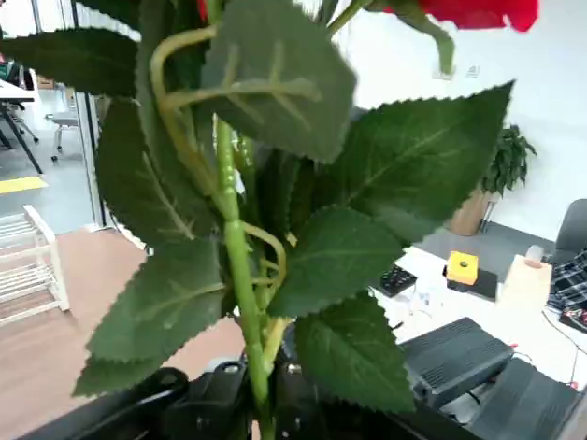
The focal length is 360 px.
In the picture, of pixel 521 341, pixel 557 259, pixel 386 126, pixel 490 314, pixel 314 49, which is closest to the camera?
pixel 314 49

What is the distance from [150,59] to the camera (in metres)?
0.069

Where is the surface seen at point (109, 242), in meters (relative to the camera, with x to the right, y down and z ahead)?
(-0.528, 0.065, 1.040)

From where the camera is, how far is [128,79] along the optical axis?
8.5 cm

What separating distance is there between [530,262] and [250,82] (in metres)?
1.176

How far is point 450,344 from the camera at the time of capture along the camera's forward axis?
72.0cm

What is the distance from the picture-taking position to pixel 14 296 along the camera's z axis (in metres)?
0.778

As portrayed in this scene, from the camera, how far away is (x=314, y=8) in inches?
3.33

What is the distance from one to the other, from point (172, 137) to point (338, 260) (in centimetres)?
4.3

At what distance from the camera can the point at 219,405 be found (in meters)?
0.085

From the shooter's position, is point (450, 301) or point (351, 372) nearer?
point (351, 372)

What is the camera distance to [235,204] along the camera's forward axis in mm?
83

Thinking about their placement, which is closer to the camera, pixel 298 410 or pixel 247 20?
pixel 247 20

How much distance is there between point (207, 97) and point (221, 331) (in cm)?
74.8

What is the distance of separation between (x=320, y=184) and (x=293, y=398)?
0.176ft

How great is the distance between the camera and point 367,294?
3.43 inches

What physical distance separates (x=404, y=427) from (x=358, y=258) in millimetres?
44

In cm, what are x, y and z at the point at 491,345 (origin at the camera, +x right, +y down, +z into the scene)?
(40.2, 25.5, 72.8)

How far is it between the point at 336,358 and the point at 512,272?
1.066 meters

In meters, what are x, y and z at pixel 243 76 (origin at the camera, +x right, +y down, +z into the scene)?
(-0.009, -0.025, 0.064)

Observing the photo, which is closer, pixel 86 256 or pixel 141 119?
pixel 141 119

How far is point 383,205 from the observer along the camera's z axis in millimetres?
80

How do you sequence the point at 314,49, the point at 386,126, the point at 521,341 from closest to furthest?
the point at 314,49 < the point at 386,126 < the point at 521,341
